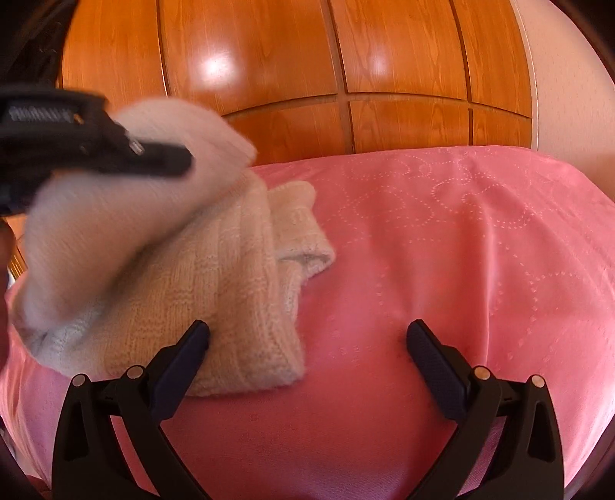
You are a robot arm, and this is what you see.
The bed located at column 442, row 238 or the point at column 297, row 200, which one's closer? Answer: The bed located at column 442, row 238.
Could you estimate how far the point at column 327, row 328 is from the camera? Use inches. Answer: Approx. 5 in.
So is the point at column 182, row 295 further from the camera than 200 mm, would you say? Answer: Nope.
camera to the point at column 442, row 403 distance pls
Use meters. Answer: Approx. 0.07 m.
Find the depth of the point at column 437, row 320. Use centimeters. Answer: Approx. 12 cm.
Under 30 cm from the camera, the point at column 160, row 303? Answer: Yep.
